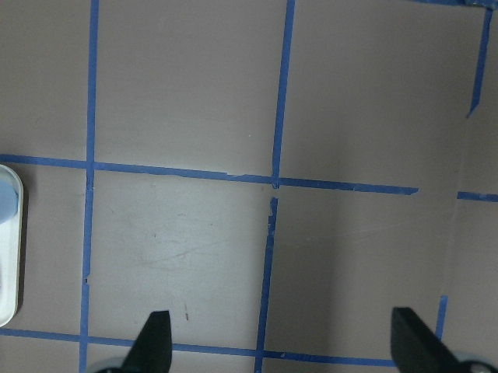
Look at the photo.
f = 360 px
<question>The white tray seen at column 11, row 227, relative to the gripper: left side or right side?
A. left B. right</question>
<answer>A.</answer>
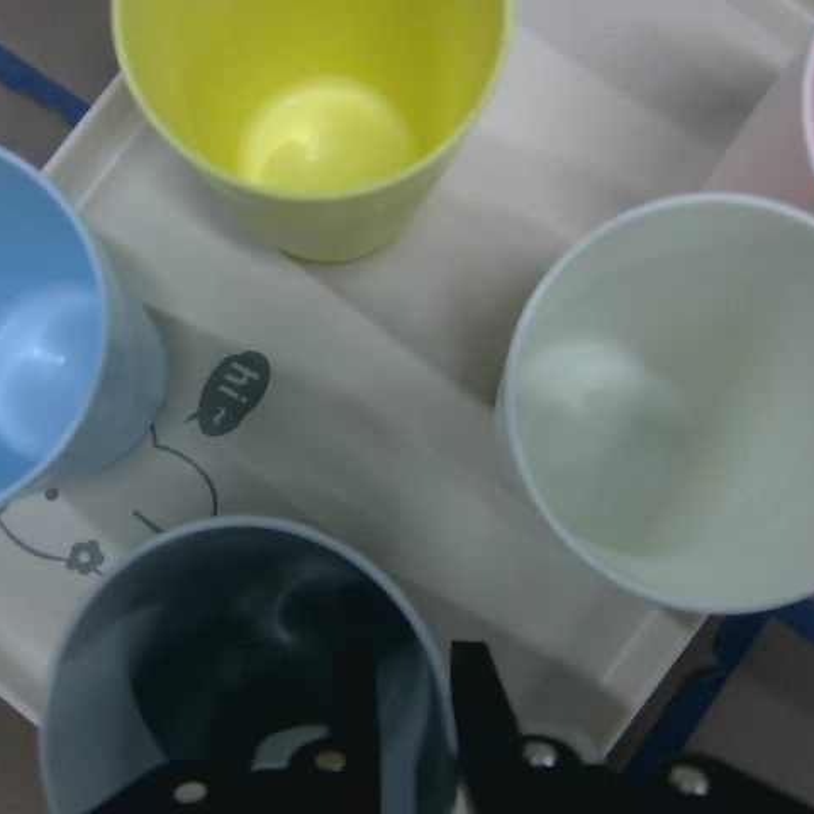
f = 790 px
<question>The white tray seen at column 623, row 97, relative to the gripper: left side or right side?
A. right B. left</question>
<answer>A.</answer>
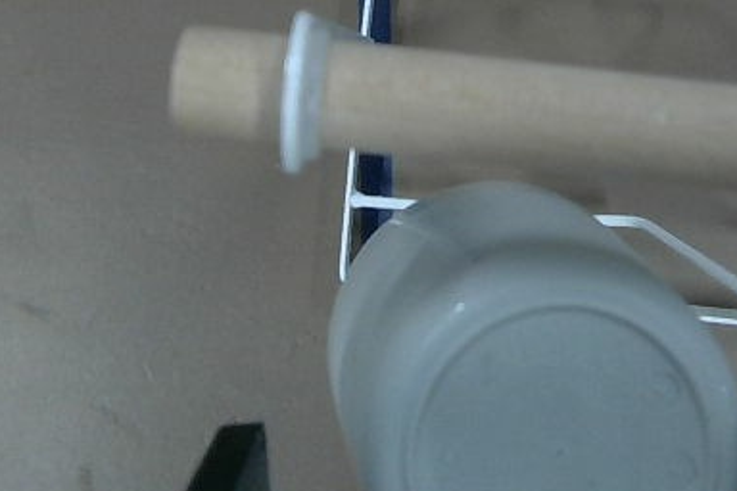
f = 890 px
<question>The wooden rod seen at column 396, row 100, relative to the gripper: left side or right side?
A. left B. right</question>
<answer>A.</answer>
